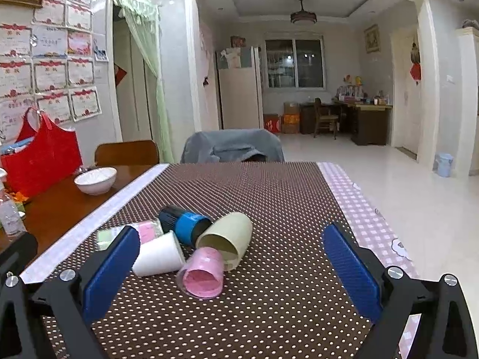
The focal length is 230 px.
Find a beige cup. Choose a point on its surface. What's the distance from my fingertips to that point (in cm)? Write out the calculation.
Where the fingertips would meet: pixel (232, 226), depth: about 12.9 cm
Beige cup: pixel (227, 242), depth: about 37.2 cm
Forward = object depth - fingertip depth = 37.2 - 12.9 = 24.3 cm
Right of the fingertips: about -0.7 cm
Down from the fingertips: about 9.9 cm
Straight-line distance = sqrt(forward^2 + right^2 + down^2) = sqrt(24.3^2 + (-0.7)^2 + 9.9^2) = 26.2 cm
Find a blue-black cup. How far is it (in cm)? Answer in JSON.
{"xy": [186, 222], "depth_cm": 41.2}
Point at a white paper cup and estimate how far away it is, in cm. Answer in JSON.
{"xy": [158, 255], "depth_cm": 33.7}
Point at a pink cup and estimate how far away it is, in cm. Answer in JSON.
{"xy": [203, 278], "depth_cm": 30.3}
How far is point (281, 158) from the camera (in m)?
1.107
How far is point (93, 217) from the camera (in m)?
0.544
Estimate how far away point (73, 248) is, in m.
0.405
